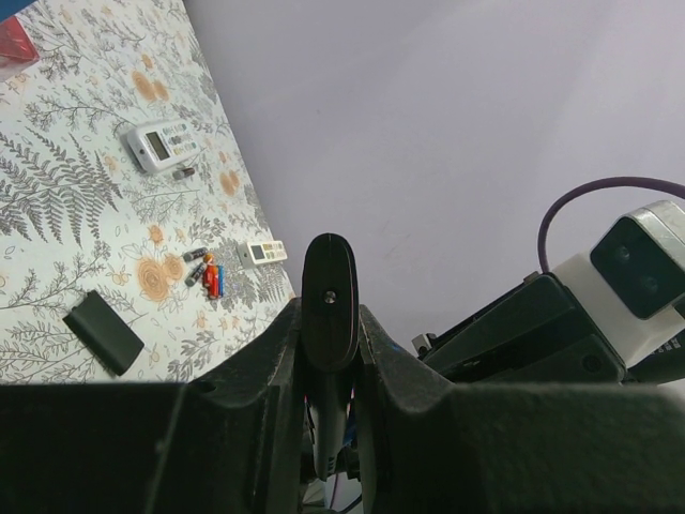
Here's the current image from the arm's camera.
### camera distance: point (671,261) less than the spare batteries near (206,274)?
yes

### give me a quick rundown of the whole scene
A wrist or gripper camera looks over a white surface printed with ferns and orange flowers, with a plain pale grey area beside it. On the surface are two white remotes, some small batteries, a flat black rectangular item and part of something red at the edge. Black gripper parts fill the foreground, and more robot hardware with a cable shows on the right.

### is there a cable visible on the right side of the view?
Yes, a dark curved one.

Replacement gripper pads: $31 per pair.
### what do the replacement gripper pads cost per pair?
They cost $31 per pair.

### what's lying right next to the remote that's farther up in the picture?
A small dark battery

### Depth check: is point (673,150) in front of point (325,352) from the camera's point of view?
no

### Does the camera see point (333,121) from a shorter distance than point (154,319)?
no

